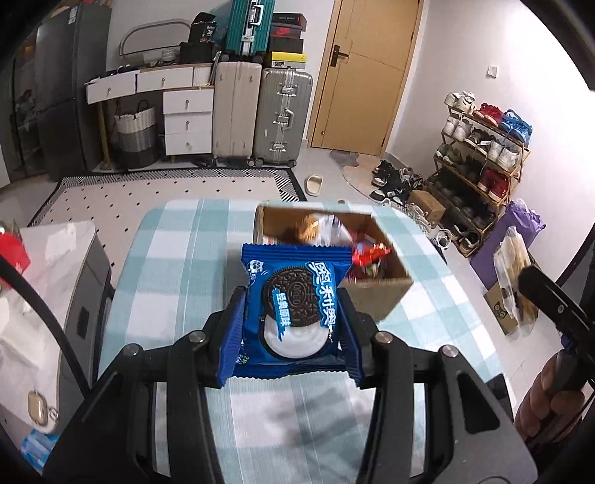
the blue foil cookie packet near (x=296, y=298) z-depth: 10 centimetres
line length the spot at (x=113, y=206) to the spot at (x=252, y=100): 112 centimetres
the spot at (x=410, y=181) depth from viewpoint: 182 centimetres
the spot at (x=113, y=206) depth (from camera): 105 centimetres
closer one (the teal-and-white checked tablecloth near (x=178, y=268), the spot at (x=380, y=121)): the teal-and-white checked tablecloth near (x=178, y=268)
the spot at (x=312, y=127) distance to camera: 207 centimetres
